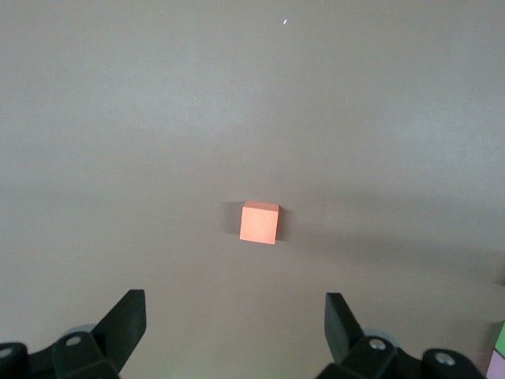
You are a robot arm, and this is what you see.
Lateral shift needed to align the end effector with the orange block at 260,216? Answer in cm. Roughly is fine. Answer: right: 2
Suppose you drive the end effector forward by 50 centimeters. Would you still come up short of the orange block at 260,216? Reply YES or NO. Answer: NO
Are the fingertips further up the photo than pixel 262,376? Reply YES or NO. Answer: YES
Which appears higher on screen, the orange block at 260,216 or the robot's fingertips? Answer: the orange block at 260,216
